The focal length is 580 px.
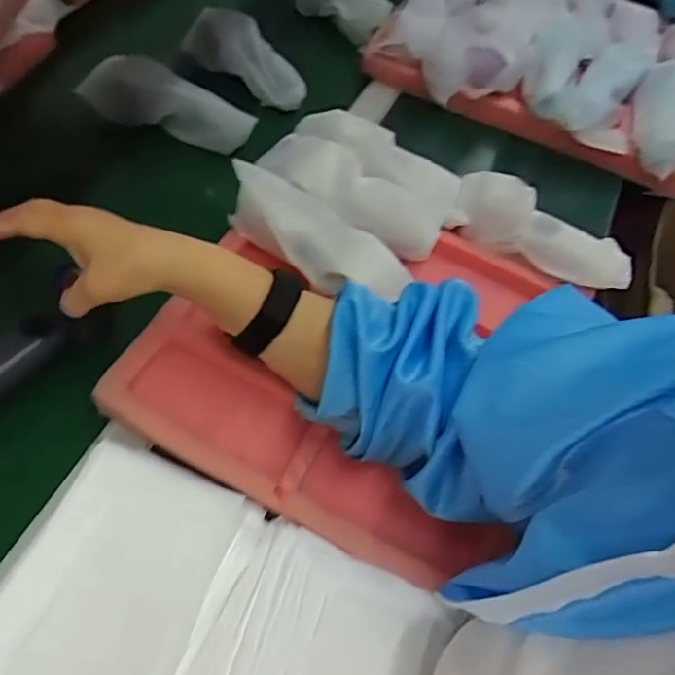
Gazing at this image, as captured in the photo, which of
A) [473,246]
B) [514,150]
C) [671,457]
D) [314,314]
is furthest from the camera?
[514,150]

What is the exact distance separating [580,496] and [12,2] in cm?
68.1

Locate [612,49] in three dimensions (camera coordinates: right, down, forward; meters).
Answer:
(0.352, -0.372, 0.873)

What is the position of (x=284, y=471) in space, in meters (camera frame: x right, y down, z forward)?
(-0.042, 0.103, 0.431)

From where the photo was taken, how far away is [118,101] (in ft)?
2.14

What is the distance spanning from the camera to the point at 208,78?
0.79 m

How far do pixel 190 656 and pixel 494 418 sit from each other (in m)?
0.24

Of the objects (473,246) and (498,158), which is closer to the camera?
(473,246)

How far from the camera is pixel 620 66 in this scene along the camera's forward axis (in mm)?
850

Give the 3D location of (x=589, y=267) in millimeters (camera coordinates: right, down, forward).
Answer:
(231, -61, 592)

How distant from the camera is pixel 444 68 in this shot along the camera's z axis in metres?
0.78

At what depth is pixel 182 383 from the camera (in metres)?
0.45

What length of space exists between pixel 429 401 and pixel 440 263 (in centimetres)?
25.7

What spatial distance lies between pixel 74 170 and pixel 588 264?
55.9 cm

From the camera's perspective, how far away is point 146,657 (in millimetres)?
371

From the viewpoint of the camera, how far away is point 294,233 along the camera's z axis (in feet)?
1.72

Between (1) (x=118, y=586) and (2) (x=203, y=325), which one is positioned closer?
(1) (x=118, y=586)

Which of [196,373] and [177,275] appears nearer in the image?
[177,275]

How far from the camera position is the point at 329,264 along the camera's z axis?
20.39 inches

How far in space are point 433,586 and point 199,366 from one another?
24.2 centimetres

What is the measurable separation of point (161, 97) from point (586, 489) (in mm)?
570

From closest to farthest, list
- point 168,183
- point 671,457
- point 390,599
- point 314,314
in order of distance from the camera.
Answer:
point 671,457 < point 390,599 < point 314,314 < point 168,183

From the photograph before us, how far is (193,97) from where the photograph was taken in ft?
2.08
